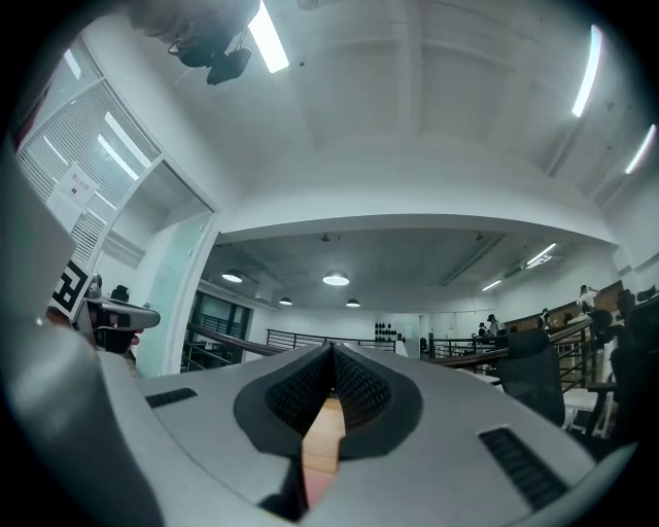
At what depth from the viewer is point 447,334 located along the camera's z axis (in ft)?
15.562

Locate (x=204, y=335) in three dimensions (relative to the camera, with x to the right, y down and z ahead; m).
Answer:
(-1.285, 0.685, 1.205)

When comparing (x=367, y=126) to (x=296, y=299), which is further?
(x=296, y=299)

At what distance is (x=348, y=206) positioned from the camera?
1457mm

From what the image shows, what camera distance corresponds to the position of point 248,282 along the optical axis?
4272 millimetres

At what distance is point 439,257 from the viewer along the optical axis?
3.645 meters

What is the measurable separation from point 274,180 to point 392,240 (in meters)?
2.592

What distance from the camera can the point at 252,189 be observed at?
6.629ft

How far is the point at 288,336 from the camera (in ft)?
19.442

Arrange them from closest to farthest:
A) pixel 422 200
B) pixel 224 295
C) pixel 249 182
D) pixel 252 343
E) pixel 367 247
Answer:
1. pixel 252 343
2. pixel 422 200
3. pixel 249 182
4. pixel 367 247
5. pixel 224 295

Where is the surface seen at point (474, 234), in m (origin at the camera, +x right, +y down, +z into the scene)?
(3.084, -0.704, 2.717)

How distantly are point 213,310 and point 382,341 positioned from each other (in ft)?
20.322

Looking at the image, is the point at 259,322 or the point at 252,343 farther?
the point at 259,322

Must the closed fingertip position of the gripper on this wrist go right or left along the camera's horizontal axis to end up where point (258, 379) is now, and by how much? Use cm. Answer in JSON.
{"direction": "left", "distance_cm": 2.7}

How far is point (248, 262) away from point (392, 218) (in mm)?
4352

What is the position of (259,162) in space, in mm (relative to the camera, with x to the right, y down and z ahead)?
(-1257, -1765, 2211)

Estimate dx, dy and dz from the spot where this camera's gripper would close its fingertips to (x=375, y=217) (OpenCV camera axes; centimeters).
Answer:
(38.7, -50.0, 127.5)

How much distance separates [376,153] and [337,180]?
0.716m

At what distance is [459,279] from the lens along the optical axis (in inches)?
175.89

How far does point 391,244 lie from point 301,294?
13.052ft

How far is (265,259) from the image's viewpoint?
14.706ft

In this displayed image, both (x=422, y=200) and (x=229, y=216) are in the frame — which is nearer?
(x=422, y=200)

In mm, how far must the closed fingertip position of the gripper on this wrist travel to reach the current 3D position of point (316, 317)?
6145

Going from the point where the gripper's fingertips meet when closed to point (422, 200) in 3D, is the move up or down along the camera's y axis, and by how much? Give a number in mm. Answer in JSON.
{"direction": "up", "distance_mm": 685}

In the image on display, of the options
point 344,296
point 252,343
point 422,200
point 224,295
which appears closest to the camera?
point 252,343

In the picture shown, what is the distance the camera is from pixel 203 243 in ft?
4.875

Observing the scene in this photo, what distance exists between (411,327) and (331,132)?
6330mm
